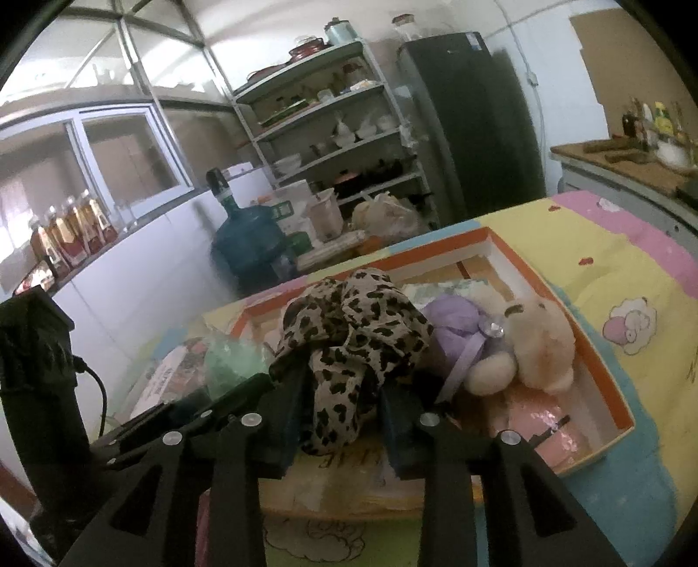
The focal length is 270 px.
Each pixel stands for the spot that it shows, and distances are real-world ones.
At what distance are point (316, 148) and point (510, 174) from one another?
139.1 centimetres

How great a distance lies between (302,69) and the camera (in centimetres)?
137.2

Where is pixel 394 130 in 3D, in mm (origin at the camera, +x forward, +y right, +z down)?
(1535, 342, -1127)

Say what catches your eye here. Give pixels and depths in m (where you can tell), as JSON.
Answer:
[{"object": "ribbon", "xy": [453, 327], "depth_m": 0.118}, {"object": "pink packet", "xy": [541, 423], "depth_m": 0.094}, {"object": "cream plush toy", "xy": [536, 344], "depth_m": 0.103}, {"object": "leopard-print cloth", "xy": [353, 331], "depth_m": 0.111}, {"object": "box", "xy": [611, 387]}]

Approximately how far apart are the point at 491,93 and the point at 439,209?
1.024m

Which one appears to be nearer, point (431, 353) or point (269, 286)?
point (431, 353)

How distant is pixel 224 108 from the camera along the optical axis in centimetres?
152.7

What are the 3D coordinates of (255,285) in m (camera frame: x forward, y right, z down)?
(1.038, -0.353, -0.053)

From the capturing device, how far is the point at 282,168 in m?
1.729

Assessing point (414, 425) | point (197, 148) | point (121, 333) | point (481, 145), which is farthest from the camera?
point (481, 145)

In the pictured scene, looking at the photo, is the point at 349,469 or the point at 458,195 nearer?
the point at 349,469

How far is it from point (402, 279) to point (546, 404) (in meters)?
0.195

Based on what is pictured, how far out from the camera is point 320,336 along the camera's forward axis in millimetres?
115

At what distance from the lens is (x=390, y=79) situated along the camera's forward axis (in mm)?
1513

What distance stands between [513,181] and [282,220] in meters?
1.562

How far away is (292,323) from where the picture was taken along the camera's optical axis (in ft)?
0.422

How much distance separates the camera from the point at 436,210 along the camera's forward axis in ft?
6.003

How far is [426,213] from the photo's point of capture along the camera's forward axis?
6.108 ft
